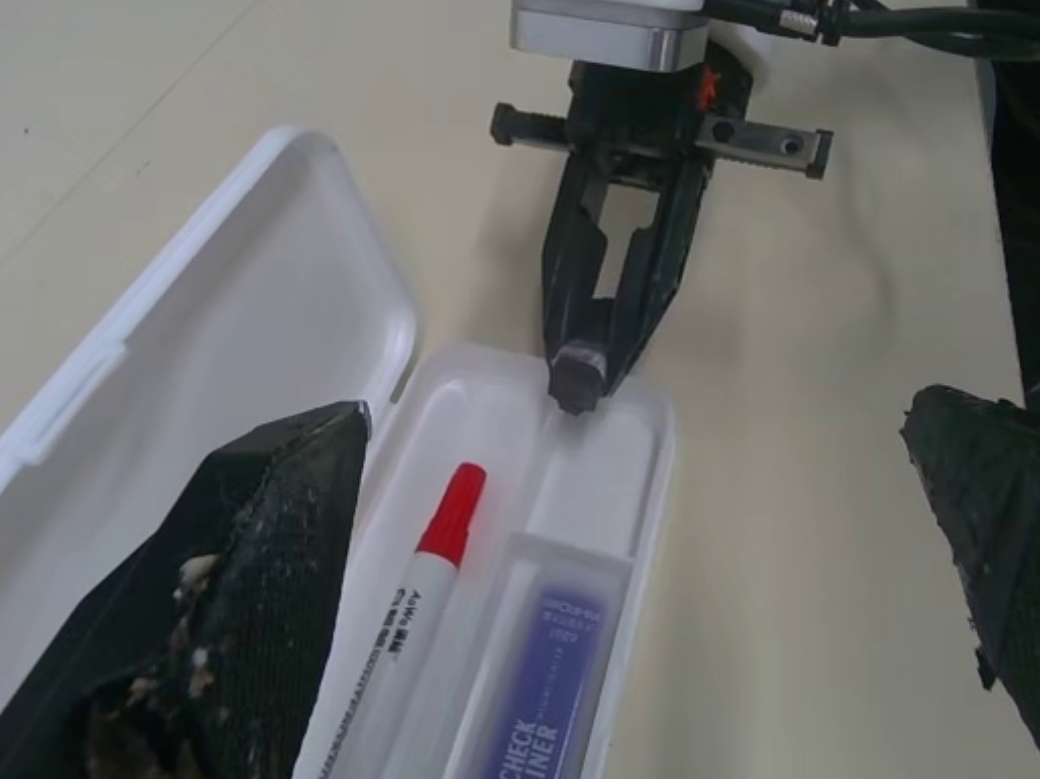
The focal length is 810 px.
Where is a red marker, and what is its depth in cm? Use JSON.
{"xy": [370, 723], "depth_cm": 22.9}
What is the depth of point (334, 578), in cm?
8.9
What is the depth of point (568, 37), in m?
0.197
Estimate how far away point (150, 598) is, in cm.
6.1
